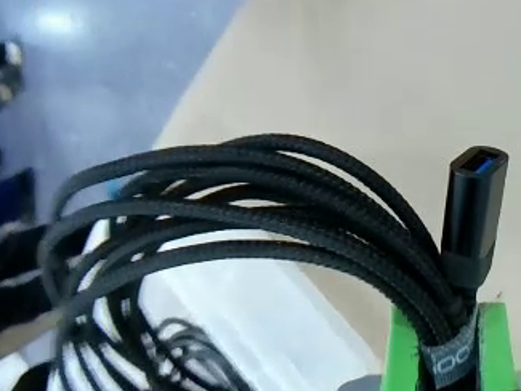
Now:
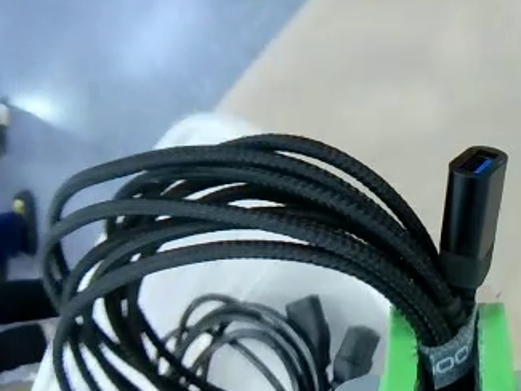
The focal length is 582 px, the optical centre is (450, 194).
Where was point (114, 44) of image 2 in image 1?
out of view
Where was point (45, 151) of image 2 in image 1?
[60, 86]
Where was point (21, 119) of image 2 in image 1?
[34, 55]
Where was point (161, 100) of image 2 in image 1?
[162, 27]
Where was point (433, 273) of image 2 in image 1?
on the gripper
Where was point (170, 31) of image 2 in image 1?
out of view
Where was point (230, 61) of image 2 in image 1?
out of view
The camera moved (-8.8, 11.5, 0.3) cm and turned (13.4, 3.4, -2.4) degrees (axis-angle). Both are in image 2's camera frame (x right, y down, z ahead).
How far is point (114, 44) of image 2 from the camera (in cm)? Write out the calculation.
In image 1: out of view, so can't triangulate
Depth ≈ 177.7 cm
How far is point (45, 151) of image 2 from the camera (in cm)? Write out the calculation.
In image 1: (60, 86)
Lens distortion: too large to triangulate
Depth ≈ 189.6 cm
